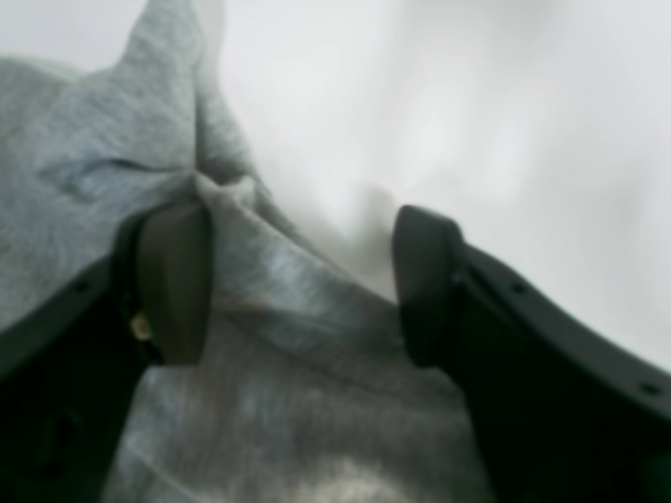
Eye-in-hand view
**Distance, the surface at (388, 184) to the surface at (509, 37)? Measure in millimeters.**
53 mm

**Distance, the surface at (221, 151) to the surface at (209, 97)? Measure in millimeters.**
16 mm

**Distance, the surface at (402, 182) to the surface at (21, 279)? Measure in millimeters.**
118 mm

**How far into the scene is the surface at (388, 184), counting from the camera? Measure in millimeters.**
116 mm

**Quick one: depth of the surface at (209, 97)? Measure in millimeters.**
107 mm

